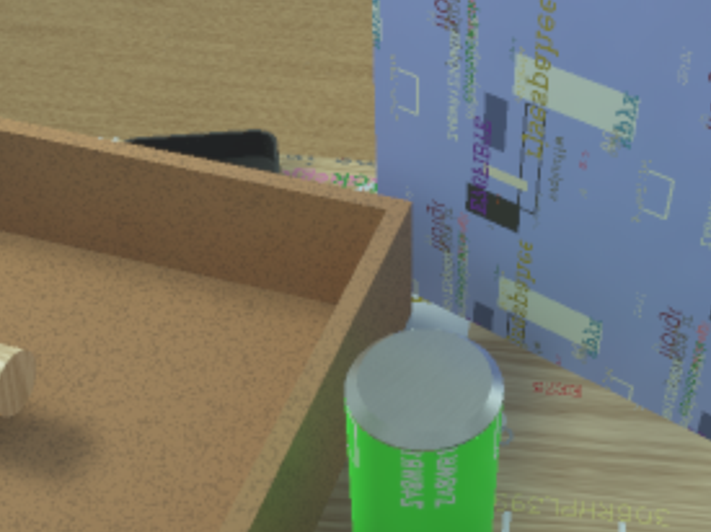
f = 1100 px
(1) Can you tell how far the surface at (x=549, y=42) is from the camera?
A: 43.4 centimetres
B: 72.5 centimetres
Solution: A
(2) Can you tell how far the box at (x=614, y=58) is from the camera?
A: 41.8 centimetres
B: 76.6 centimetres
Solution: A
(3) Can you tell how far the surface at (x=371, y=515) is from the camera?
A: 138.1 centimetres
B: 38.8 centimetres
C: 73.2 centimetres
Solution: B
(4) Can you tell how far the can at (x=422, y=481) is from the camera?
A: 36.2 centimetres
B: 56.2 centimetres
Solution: A
